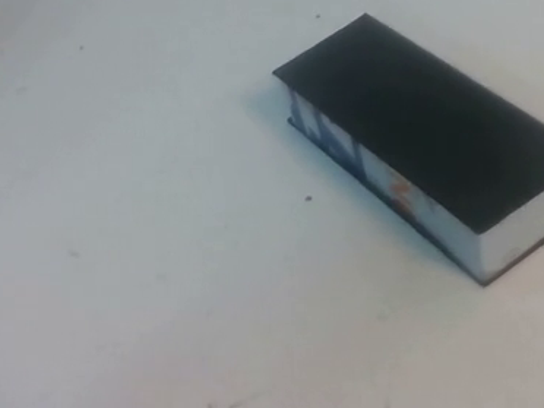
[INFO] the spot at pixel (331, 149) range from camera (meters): 0.477
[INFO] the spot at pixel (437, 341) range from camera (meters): 0.388
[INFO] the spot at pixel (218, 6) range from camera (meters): 0.614
